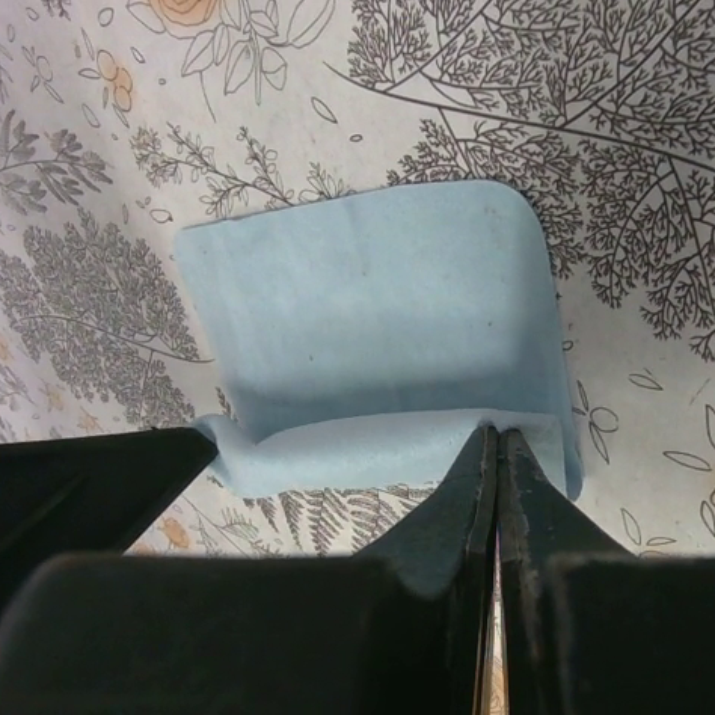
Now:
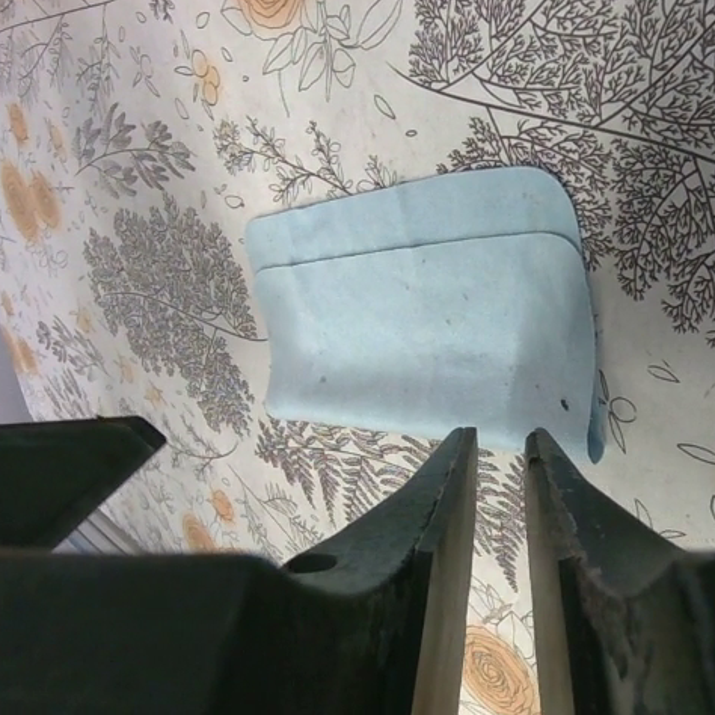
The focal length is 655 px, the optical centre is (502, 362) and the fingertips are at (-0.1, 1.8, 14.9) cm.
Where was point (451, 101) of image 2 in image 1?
[399, 103]
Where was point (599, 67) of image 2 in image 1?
[561, 63]
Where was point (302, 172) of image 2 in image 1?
[236, 183]
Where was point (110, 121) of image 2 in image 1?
[8, 130]
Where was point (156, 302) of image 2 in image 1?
[81, 325]
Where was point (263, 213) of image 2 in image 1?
[192, 224]
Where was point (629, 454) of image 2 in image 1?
[613, 464]
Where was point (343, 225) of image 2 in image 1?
[285, 238]
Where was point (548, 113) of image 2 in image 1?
[507, 114]
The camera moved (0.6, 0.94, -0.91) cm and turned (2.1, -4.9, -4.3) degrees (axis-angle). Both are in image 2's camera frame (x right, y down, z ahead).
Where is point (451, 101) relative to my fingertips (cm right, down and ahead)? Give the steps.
Same point in image 1: (399, 103)
Lens distortion: small
Corrected for the turn = (399, 103) rotated by (-2.1, 4.9, 4.3) degrees = (475, 128)
Shift in y = 128 - 101 = 27 px
Pixels from centre = 128 - 362 = -234 px
Depth = (focal length * move down - pixels from centre * move ahead) / shift = (655 * 0.94 - (-234) * (-0.91)) / 27 = (615.7 - 212.94) / 27 = 402.76 / 27 = 14.9 cm
Right of the camera = (x - centre x) * depth / focal length = (451 - 502) * 14.9 / 655 = -1.2 cm
Down from the camera = (y - centre y) * depth / focal length = (101 - 362) * 14.9 / 655 = -5.9 cm
Offset = (right, down, depth) - fingertips = (-1.2, -5.9, 14.9) - (-0.1, 1.8, 14.9) = (-1.1, -7.7, 0.0) cm
Between the fingers? no
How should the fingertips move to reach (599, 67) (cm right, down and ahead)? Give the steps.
Same point in image 1: (561, 63)
Lens distortion: small
Corrected for the turn = (561, 63) rotated by (-2.1, 4.9, 4.3) degrees = (638, 95)
Shift in x = 638 - 599 = 39 px
Pixels from centre = 638 - 502 = 136 px
Depth = (focal length * move right - pixels from centre * move ahead) / shift = (655 * 0.6 - 136 * (-0.91)) / 39 = (393 - (-123.76)) / 39 = 516.76 / 39 = 13.3 cm
Right of the camera = (x - centre x) * depth / focal length = (599 - 502) * 13.3 / 655 = 2.0 cm
Down from the camera = (y - centre y) * depth / focal length = (67 - 362) * 13.3 / 655 = -6.0 cm
Offset = (right, down, depth) - fingertips = (2.0, -6.0, 13.3) - (-0.1, 1.8, 14.9) = (2.1, -7.8, -1.6) cm
Between the fingers? no
